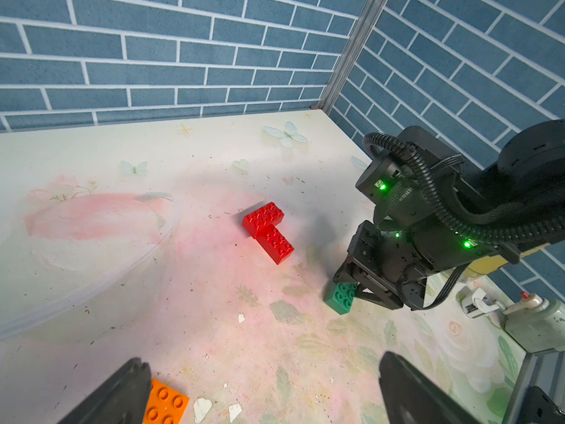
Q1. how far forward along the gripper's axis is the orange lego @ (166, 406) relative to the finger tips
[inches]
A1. Moving straight along its axis, the tool tip reaches the level of the orange lego @ (166, 406) after 2.8 inches.

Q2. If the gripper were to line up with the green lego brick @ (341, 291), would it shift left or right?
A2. For alignment with the green lego brick @ (341, 291), the direction of travel is right.

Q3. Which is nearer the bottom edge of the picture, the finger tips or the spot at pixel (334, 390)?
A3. The spot at pixel (334, 390) is nearer the bottom of the picture than the finger tips.

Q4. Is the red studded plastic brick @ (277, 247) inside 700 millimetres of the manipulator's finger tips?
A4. yes

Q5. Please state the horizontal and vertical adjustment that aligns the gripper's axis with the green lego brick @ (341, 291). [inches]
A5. Aligning the claw with the green lego brick @ (341, 291) in the end effector's frame takes 4.4 inches to the right and 6.2 inches down.

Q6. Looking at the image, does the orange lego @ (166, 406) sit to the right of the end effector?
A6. no

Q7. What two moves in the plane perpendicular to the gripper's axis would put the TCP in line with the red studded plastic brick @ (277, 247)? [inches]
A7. The sideways and vertical offset from the gripper's axis to the red studded plastic brick @ (277, 247) is 0.8 inches to the right and 4.6 inches down.

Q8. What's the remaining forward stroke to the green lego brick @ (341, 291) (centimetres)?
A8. In the gripper's forward direction, the gap from the tips to the green lego brick @ (341, 291) measures 21.2 centimetres.

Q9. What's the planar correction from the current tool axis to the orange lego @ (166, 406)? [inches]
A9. In the gripper's frame, pointing the fingers straight at the orange lego @ (166, 406) calls for a shift of 3.6 inches to the left and 6.4 inches down.

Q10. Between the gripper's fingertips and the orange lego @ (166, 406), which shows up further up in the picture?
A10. In the picture, the gripper's fingertips appear further up.

